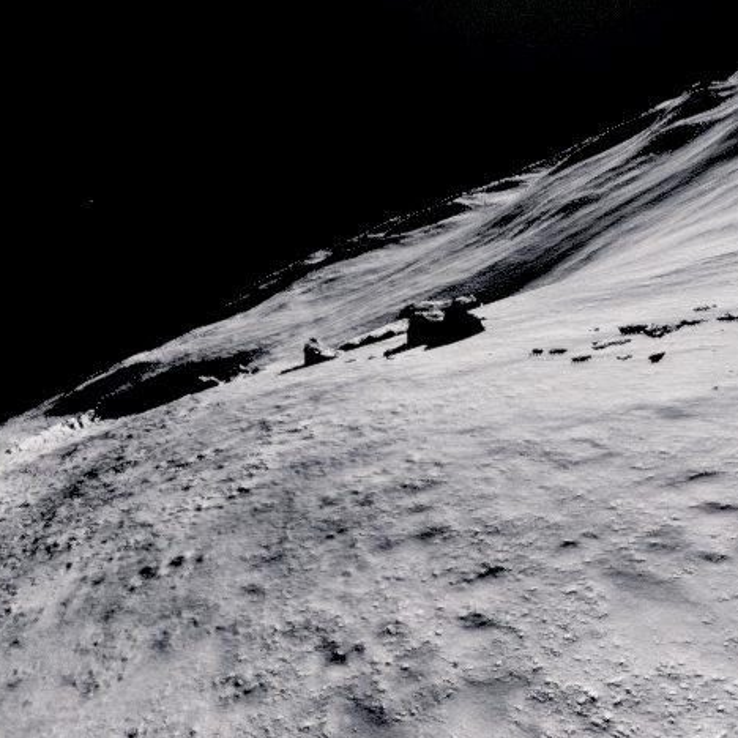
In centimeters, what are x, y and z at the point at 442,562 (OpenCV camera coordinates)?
(137, 350, 958)

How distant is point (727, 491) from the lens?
27.1 feet

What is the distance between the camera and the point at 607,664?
245 inches

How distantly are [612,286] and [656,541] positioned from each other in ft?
134

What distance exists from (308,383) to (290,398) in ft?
10.5

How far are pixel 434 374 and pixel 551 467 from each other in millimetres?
13542

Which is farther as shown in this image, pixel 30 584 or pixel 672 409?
pixel 30 584

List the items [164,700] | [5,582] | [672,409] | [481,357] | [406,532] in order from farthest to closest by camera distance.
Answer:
[481,357] > [5,582] > [672,409] > [406,532] > [164,700]

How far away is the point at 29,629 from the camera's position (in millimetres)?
15246

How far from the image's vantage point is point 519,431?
1388 cm

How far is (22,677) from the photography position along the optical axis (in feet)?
41.5

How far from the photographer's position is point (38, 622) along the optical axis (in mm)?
15476

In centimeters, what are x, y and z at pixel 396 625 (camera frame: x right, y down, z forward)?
(47, 408, 851)

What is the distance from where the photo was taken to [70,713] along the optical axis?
33.7 ft

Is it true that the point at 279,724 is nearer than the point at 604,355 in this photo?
Yes

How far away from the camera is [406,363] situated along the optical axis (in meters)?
30.8

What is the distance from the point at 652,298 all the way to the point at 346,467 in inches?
1065

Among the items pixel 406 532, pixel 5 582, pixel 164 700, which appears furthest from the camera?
pixel 5 582

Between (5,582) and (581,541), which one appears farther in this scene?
(5,582)

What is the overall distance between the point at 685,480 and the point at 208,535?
1276 cm

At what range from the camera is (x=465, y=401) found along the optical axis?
18162 mm

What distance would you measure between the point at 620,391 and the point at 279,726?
11765mm

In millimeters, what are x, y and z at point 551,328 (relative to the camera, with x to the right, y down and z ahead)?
(11492, -2580, 31235)
